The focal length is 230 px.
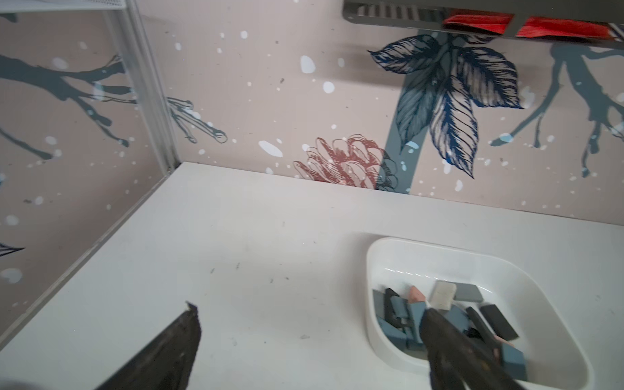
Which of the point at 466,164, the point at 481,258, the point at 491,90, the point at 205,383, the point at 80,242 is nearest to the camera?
the point at 205,383

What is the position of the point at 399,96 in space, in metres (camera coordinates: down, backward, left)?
(-0.188, -0.466, -0.178)

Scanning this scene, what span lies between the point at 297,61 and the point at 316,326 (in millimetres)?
432

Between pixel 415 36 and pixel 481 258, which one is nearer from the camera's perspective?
pixel 481 258

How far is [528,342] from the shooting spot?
33.0 centimetres

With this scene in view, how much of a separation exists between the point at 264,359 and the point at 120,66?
55.1cm

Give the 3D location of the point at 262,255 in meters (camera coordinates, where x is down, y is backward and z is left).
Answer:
(0.099, -0.399, 0.088)

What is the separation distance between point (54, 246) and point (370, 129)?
61.0cm

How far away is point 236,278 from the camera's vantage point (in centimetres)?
36.4

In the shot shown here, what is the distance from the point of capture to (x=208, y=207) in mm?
473

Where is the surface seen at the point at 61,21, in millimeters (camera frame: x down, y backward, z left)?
(-250, -334, 387)

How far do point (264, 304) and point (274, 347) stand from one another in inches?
2.21

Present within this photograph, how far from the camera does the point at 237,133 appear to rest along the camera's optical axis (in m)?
0.536

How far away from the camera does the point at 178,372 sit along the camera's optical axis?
8.3 centimetres

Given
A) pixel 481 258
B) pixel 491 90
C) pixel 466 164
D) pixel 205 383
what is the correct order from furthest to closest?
pixel 466 164 → pixel 491 90 → pixel 481 258 → pixel 205 383

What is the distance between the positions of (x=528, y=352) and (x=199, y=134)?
0.699 meters

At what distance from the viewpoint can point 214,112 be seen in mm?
511

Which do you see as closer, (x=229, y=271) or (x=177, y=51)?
(x=229, y=271)

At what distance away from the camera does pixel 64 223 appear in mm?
372

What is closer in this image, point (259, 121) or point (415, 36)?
point (415, 36)

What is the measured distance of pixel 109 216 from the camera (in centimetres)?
44.7

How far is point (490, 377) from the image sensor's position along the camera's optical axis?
6.3 cm

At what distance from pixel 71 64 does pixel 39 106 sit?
8.4 cm
